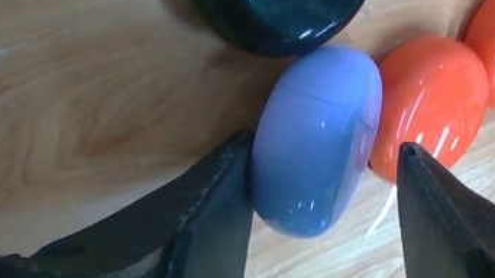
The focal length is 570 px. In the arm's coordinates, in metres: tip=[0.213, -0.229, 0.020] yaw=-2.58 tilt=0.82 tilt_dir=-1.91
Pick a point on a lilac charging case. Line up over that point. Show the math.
Lilac charging case: pixel (317, 129)
Going straight down, the gripper lands at: (321, 147)
Gap right in the picture ≈ -0.012 m
Gap up in the picture ≈ 0.016 m
Picture right, in the arm's axes = (cos(yaw), sin(yaw)) = (cos(-2.58), sin(-2.58)) = (-0.846, -0.533)
Picture up, in the arm's axes = (-sin(yaw), cos(yaw)) = (0.533, -0.846)
Move = gap right × picture right + gap up × picture up = -0.012 × (-0.846, -0.533) + 0.016 × (0.533, -0.846) = (0.019, -0.007) m
New position = tip + move = (0.213, -0.229) + (0.019, -0.007) = (0.232, -0.236) m
Length of the move = √(0.019² + (-0.007)²) = 0.02025 m
Lined up already (within 0.02 m)? 0.02025 ≥ 0.02, so no
